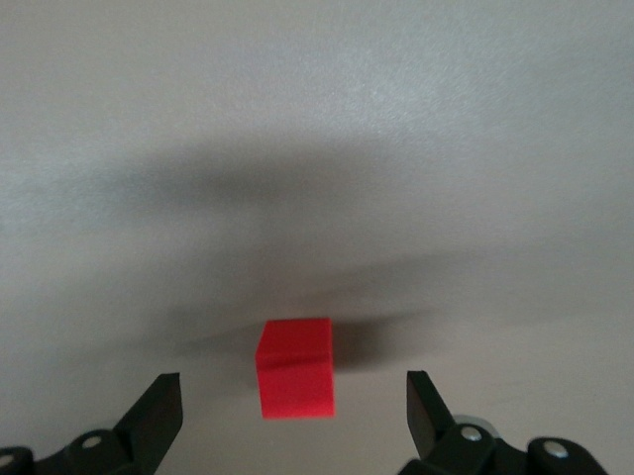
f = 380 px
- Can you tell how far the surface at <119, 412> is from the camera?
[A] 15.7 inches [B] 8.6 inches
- B
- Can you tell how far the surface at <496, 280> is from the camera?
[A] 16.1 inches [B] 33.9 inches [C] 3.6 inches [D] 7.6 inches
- D
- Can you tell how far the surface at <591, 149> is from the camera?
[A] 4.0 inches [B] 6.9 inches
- B
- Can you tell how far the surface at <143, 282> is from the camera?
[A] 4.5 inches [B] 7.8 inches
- B
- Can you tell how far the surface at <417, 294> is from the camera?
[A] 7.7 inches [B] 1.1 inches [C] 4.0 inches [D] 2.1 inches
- A
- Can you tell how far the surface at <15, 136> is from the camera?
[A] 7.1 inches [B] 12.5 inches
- A
